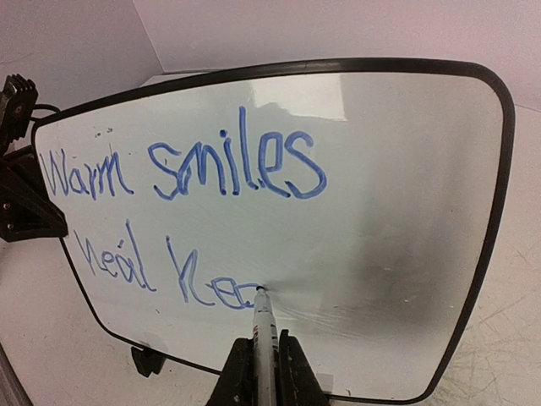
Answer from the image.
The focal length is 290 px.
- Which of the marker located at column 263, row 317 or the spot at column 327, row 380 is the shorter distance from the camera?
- the marker located at column 263, row 317
